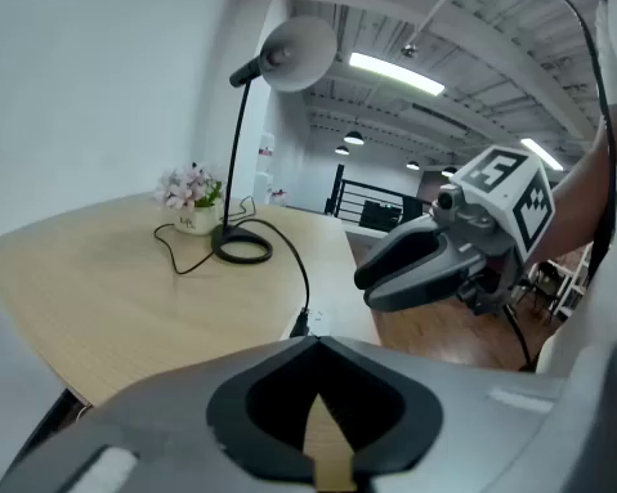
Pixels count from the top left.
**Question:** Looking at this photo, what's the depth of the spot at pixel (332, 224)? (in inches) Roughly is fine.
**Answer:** The depth is 34 inches.

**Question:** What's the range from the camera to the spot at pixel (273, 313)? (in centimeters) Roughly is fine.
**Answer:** About 30 centimeters from the camera.

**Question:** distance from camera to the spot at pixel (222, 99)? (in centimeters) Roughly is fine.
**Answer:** That's 102 centimeters.

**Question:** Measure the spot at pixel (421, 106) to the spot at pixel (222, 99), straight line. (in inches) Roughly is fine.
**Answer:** Just about 135 inches.

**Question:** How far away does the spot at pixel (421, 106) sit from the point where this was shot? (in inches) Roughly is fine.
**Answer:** Roughly 106 inches.

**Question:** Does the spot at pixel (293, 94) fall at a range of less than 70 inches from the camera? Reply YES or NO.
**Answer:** NO.

